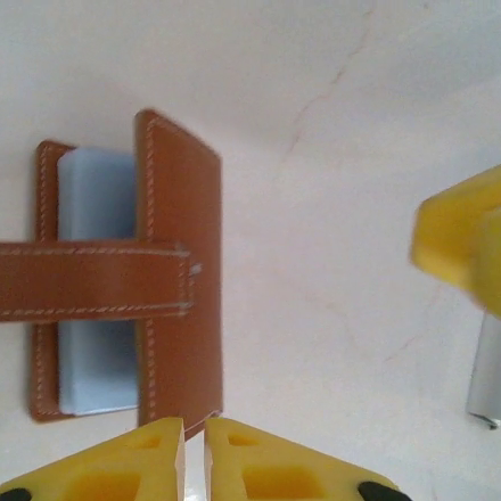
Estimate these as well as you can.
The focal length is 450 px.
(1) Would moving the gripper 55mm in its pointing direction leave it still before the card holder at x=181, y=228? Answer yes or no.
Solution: yes
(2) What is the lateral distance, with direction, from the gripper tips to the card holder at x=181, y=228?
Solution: The sideways correction needed to align the end effector with the card holder at x=181, y=228 is 4mm left.
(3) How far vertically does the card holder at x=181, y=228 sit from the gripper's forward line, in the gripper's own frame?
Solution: In the eye-in-hand camera, the up/down gap between the gripper's aim and the card holder at x=181, y=228 is 20mm up.
